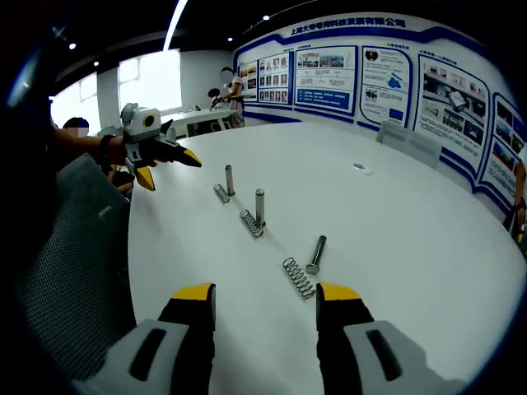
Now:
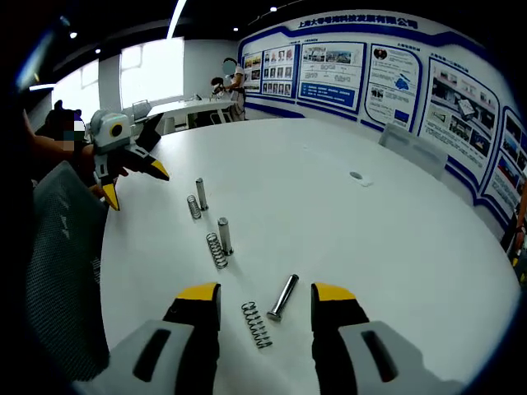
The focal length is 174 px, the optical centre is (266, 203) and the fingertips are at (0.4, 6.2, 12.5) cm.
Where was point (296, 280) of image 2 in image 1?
[325, 241]
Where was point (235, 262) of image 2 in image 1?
[269, 231]
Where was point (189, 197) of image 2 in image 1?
[216, 186]
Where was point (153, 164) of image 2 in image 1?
[185, 153]
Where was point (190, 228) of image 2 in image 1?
[220, 211]
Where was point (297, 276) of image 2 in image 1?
[325, 237]
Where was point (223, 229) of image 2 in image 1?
[259, 200]
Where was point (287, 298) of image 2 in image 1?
[320, 255]
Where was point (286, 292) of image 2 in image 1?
[319, 249]
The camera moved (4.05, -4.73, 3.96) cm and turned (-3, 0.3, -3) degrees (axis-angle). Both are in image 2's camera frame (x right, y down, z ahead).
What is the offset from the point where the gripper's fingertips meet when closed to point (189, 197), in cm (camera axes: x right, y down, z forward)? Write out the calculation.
Same point in image 1: (216, 186)
Lens distortion: too large to triangulate
Depth ≈ 29.3 cm
Right of the camera ≈ -13.9 cm
Down from the camera ≈ -0.9 cm
Offset = (right, down, depth) - fingertips = (-13.9, -0.9, 29.3) - (0.4, 6.2, 12.5) = (-14.3, -7.1, 16.8) cm
Is that point where the fingertips would close? no
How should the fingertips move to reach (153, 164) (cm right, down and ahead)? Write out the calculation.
Same point in image 1: (185, 153)
Lens distortion: too large to triangulate
Depth ≈ 23.8 cm
Right of the camera ≈ -18.6 cm
Down from the camera ≈ -6.3 cm
Offset = (right, down, depth) - fingertips = (-18.6, -6.3, 23.8) - (0.4, 6.2, 12.5) = (-19.0, -12.5, 11.3) cm
Is that point where the fingertips would close? no
